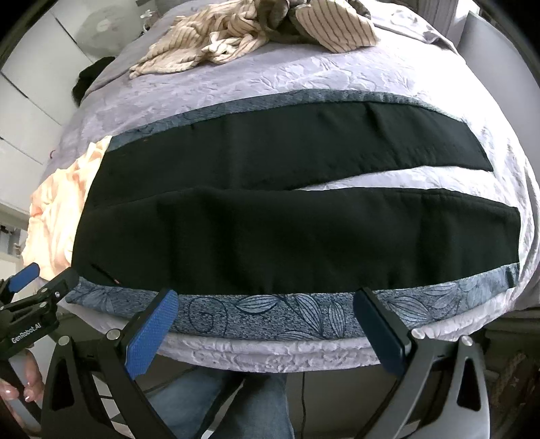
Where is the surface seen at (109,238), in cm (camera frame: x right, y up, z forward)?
(-24.9, -1.3, 26.4)

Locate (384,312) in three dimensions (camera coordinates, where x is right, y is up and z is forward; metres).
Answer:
(0.054, -0.037, 0.079)

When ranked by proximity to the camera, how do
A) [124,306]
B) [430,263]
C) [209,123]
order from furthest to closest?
1. [209,123]
2. [124,306]
3. [430,263]

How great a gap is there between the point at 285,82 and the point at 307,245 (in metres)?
0.312

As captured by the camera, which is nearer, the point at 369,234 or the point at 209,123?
the point at 369,234

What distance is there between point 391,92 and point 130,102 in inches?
25.25

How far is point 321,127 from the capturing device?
0.262 m

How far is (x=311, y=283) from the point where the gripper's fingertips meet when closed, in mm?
108

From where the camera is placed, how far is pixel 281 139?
26.7 cm

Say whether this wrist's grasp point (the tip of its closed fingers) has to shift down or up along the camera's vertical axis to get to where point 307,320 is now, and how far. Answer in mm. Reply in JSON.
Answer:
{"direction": "down", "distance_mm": 63}

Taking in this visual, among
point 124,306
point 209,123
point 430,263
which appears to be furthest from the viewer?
point 209,123

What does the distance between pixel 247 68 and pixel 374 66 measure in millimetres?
278

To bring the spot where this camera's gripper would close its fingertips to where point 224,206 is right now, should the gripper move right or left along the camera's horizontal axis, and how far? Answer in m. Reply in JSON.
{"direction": "left", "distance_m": 0.046}

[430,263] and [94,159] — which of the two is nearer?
[430,263]

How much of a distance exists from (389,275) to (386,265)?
0.013 m

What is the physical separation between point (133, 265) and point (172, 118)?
0.272m

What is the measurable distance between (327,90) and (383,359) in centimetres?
38.1

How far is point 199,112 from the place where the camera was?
0.318m

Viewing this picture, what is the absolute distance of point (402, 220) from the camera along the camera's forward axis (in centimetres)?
21.6

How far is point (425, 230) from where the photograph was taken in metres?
0.207

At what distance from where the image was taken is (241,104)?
31.0cm

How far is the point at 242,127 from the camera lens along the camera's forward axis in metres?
0.293

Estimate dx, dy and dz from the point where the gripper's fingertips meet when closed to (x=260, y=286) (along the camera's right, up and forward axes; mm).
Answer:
(-8, -26, 101)

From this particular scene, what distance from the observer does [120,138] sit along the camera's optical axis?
0.345 meters

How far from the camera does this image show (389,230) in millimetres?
218

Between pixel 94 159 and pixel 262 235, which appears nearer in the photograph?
pixel 262 235

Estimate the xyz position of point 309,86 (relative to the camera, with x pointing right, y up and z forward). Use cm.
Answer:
(8.0, 26.2, 30.9)
